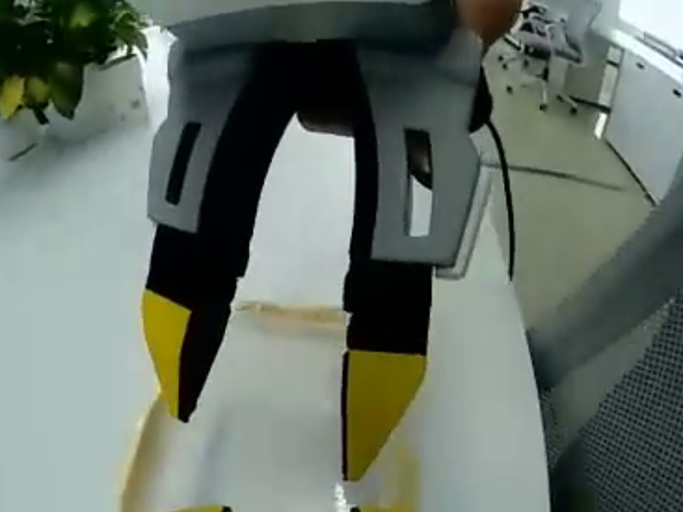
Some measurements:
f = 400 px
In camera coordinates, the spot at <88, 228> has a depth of 36.7 centimetres.
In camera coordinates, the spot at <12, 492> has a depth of 16.5 centimetres.
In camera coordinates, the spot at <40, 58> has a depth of 38.9 centimetres.
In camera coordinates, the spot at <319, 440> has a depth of 21.2 centimetres.
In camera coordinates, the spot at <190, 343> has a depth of 11.8 centimetres.
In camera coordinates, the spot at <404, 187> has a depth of 9.7 centimetres.
